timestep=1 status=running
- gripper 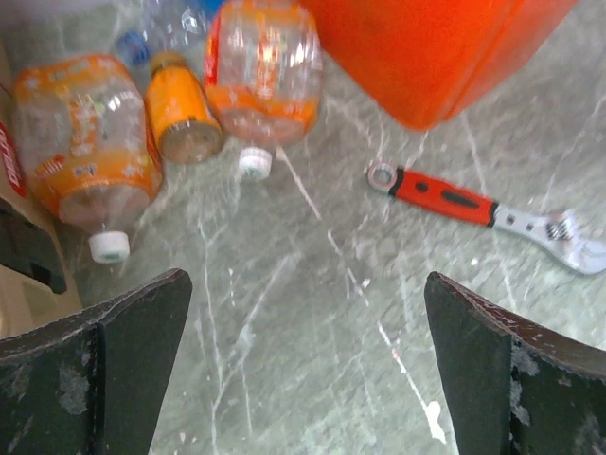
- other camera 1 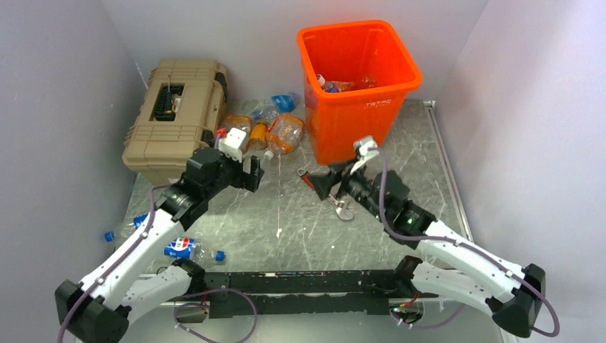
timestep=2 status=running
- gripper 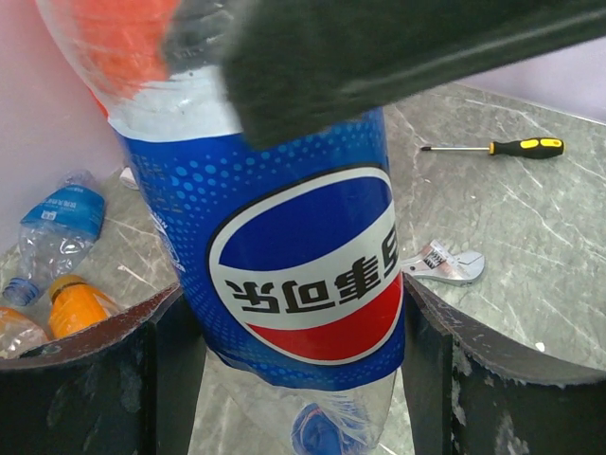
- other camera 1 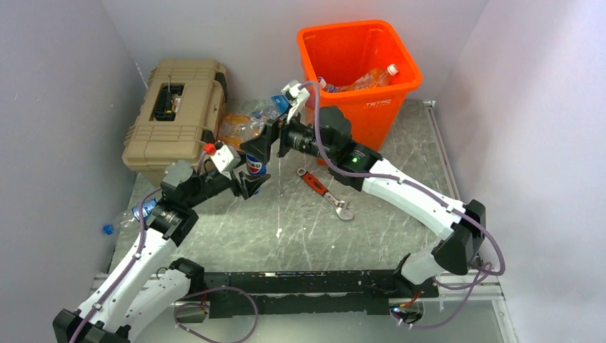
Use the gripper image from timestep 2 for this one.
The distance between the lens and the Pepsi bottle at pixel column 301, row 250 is 0.083m.
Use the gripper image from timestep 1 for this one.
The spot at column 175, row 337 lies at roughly 0.137m from the camera.
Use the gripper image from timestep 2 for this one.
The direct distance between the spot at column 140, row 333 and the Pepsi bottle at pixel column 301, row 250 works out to 0.039m.
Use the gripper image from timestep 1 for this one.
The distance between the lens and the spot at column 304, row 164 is 0.434m.
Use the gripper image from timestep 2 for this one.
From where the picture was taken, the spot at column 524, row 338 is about 0.417m away.
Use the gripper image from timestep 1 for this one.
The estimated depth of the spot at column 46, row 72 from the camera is 0.386m.
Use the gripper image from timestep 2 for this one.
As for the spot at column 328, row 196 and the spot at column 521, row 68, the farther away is the spot at column 521, row 68.
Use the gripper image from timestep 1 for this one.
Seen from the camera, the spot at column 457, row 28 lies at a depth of 0.311m.
